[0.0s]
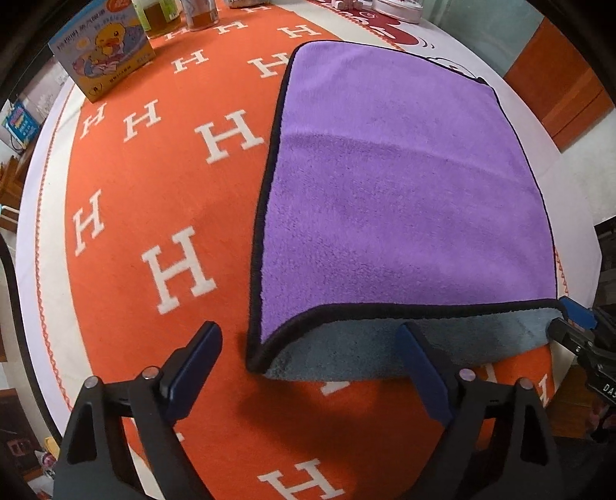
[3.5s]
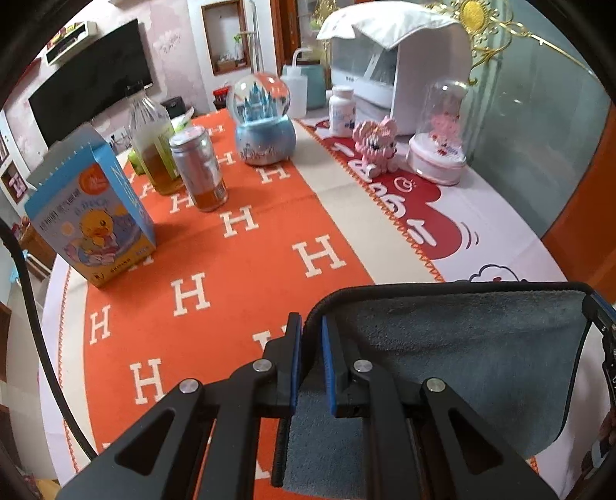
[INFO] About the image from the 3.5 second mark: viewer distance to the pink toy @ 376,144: 11.9 inches.
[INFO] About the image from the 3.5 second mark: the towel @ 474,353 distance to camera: 6.5 inches.
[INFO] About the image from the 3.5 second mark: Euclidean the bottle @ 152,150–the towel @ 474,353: 18.8 inches.
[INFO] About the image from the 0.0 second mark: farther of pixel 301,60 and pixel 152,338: Pixel 301,60.
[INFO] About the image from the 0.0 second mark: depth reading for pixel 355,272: 5.3 inches.
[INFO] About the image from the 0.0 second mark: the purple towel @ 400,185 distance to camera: 5.9 inches.
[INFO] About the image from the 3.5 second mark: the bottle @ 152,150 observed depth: 10.9 inches.
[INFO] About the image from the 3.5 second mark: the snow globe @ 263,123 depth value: 12.3 inches.
